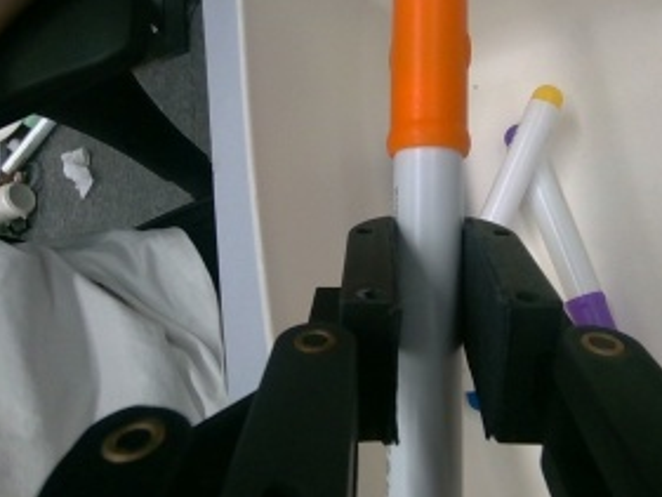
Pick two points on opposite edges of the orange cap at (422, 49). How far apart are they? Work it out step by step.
True size ~ 1.7 cm
Edges: (392, 49), (469, 49)
Apparent size = 469 - 392 = 77 px
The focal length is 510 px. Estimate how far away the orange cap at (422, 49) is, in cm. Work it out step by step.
Distance from the camera = focal length * true size / apparent size = 510 * 1.7 / 77 = 11.3 cm
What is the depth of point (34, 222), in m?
1.32
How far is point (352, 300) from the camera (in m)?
0.08
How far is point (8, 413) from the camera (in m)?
0.33
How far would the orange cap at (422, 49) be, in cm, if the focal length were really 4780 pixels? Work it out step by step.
Distance from the camera = focal length * true size / apparent size = 4780 * 1.7 / 77 = 105.5 cm
